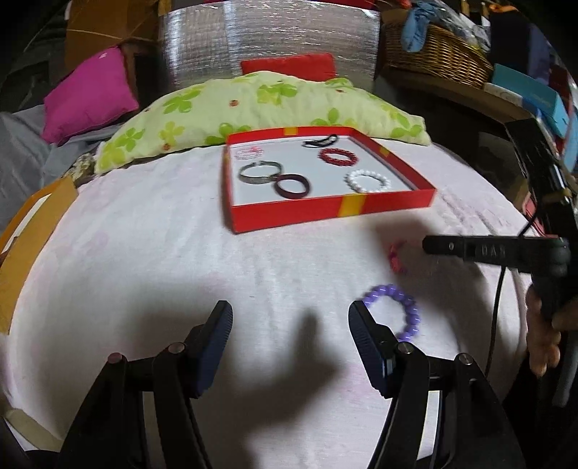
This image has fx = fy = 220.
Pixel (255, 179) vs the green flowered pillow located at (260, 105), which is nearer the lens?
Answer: Pixel (255, 179)
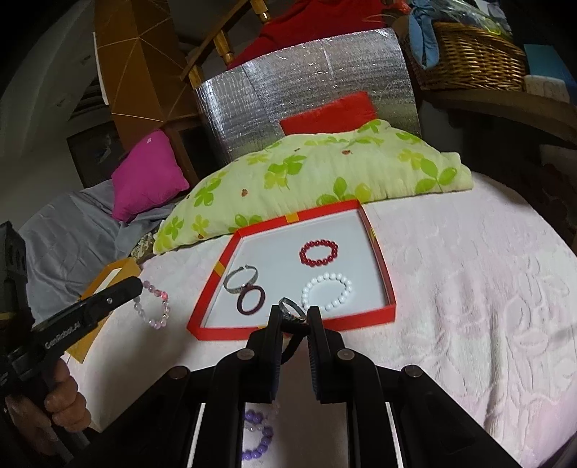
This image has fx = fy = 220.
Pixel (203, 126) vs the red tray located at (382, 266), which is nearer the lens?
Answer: The red tray located at (382, 266)
